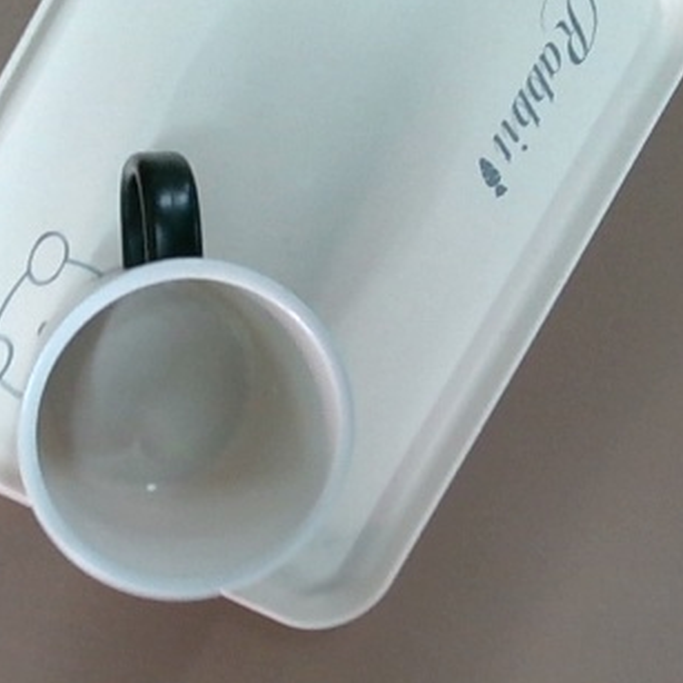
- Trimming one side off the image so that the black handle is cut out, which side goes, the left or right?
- left
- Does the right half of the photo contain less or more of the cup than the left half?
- less
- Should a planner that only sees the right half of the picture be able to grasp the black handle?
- no
